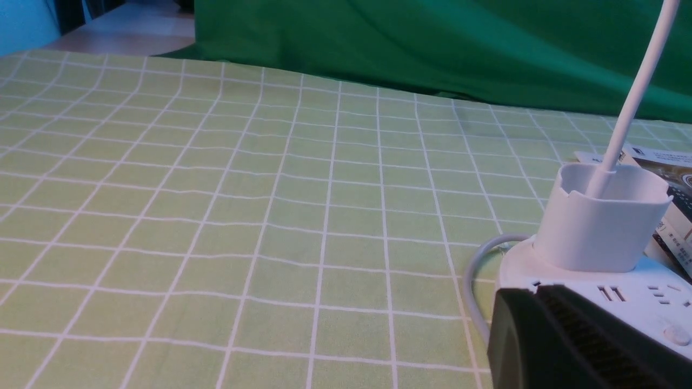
Q: Give me the range from the camera to the surface at (539, 55). Report lengths in cm. A rough figure will do. Spell it out.
A: Sixty centimetres
Q: What's nearer the camera in this picture, the surface at (316, 292) or the surface at (638, 25)?
A: The surface at (316, 292)
Q: Estimate depth: the surface at (157, 301). Report lengths in cm. A rough figure will do. Spell it out.
A: Thirty-one centimetres
Q: whats closer to the camera the surface at (252, 74) or the surface at (365, 277)
A: The surface at (365, 277)
Q: How far does the camera sit from the surface at (19, 243), in cm? A rough figure will do. Spell it out.
A: Thirty-five centimetres
